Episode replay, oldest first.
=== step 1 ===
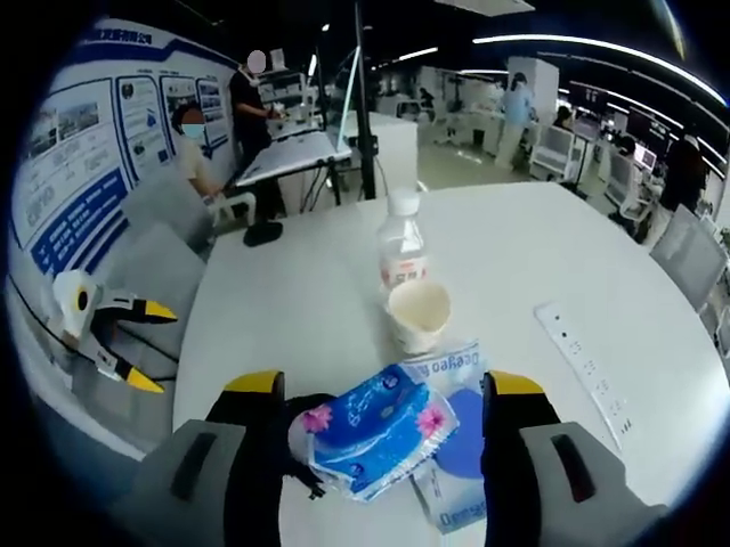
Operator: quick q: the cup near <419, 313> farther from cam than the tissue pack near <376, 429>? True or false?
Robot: True.
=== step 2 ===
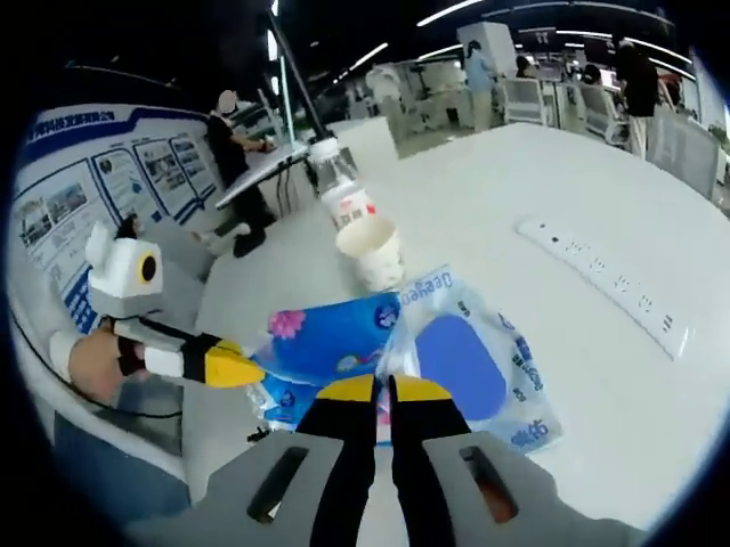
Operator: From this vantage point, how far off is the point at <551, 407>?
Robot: Maybe 0.13 meters.
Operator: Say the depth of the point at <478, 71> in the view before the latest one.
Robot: Close to 3.37 meters.
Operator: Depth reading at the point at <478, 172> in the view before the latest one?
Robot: Roughly 2.87 meters from the viewpoint.
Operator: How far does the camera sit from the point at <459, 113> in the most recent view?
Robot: The camera is 3.42 meters from the point at <459, 113> in the most recent view.
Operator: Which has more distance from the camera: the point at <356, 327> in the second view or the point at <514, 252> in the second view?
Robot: The point at <514, 252> in the second view, it's more distant.
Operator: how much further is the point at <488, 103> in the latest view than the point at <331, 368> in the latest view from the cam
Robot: 2.41 meters more distance.
